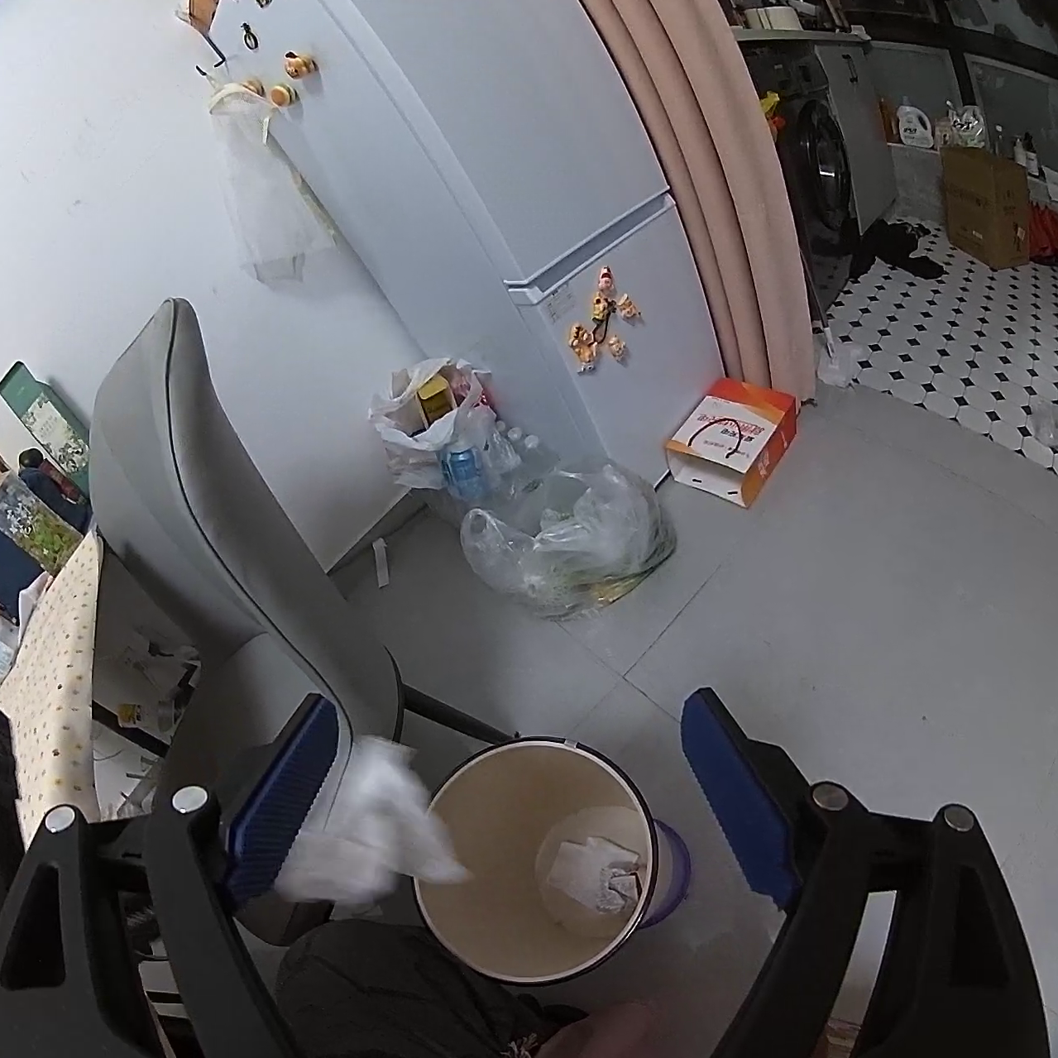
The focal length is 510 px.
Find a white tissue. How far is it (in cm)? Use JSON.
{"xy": [596, 873], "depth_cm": 53.2}
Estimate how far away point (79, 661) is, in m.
0.368
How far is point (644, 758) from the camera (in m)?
0.790
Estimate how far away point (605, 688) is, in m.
0.899
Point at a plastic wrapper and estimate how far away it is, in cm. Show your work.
Position in the image: (578, 540)
Endpoints: (485, 582), (657, 500)
Apparent size = √((657 − 485)² + (582 − 500)²) = 191 px
True size ≈ 35.2 cm
Depth = focal length × true size ÷ apparent size = 510 × 35.2 ÷ 191 = 94.0 cm
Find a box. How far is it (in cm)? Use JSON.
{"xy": [730, 443], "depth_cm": 95.9}
